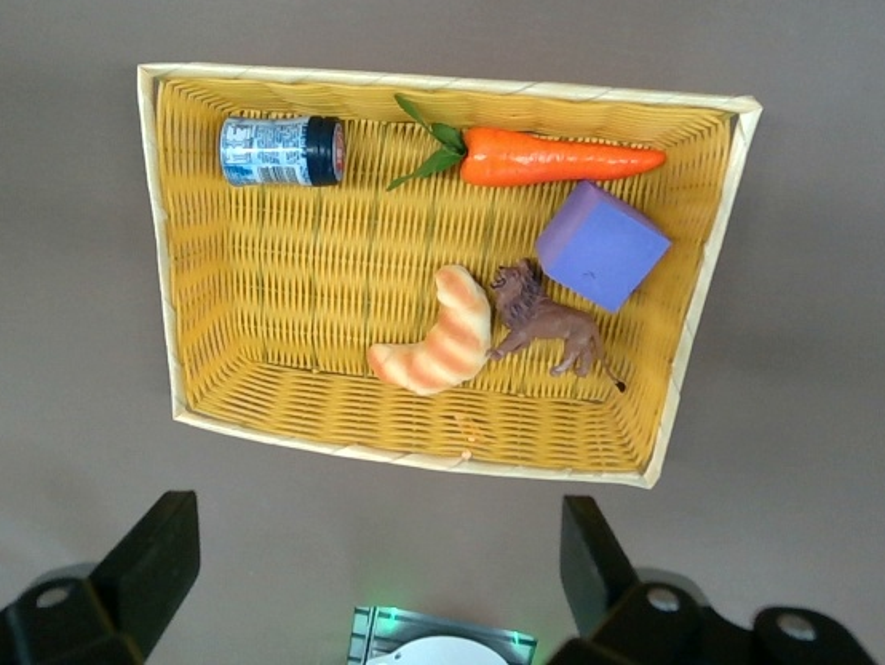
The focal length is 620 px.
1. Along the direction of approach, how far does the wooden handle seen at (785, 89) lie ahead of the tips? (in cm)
Not in this picture.
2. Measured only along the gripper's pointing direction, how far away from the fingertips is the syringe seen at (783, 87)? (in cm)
No syringe in view.
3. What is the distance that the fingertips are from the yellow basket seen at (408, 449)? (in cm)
About 33.6 cm.
